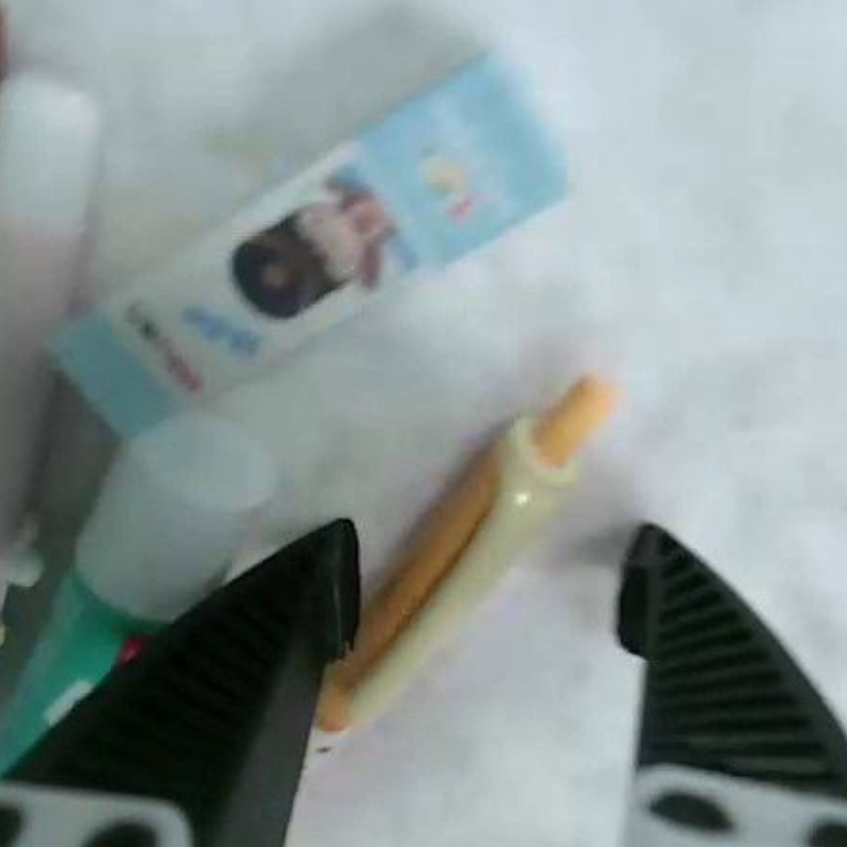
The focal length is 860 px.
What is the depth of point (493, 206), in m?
0.109
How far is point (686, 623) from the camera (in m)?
0.104
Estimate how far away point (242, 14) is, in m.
0.105
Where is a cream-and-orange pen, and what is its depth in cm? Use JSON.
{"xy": [512, 488], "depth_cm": 12.6}
